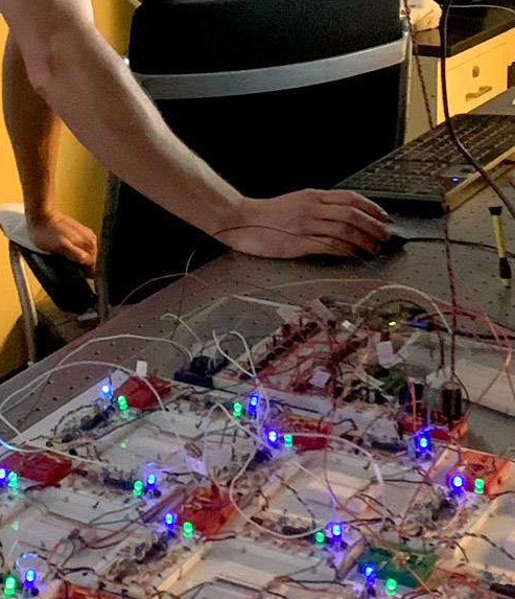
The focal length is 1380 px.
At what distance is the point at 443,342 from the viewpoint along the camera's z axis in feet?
4.48

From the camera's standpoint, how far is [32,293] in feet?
10.1

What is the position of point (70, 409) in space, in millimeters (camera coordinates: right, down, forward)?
(-162, 95, 1187)

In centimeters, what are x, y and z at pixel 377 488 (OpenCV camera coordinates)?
(9, 14, 104)

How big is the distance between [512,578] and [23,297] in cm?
129

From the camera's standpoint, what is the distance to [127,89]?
1.53 m

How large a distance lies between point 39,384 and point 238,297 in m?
0.31

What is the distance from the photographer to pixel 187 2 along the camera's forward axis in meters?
2.07

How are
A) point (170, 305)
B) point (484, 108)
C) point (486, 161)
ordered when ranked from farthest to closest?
point (484, 108)
point (486, 161)
point (170, 305)

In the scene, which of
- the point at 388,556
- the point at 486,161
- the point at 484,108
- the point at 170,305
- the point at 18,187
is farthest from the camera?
the point at 18,187

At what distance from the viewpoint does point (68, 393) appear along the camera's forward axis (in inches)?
48.7

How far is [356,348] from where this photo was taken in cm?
130

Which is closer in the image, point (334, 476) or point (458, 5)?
point (334, 476)

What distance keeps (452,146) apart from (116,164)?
0.68m

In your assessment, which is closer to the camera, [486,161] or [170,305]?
[170,305]

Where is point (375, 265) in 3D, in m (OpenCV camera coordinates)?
(0.14, -0.04, 1.61)

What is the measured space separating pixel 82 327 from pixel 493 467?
4.38 feet

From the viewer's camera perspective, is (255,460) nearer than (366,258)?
Yes

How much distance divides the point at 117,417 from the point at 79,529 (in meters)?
0.20

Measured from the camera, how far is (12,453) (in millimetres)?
1079

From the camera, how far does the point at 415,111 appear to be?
3.20 m

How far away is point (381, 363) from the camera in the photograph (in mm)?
1257

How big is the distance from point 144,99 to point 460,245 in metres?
0.43
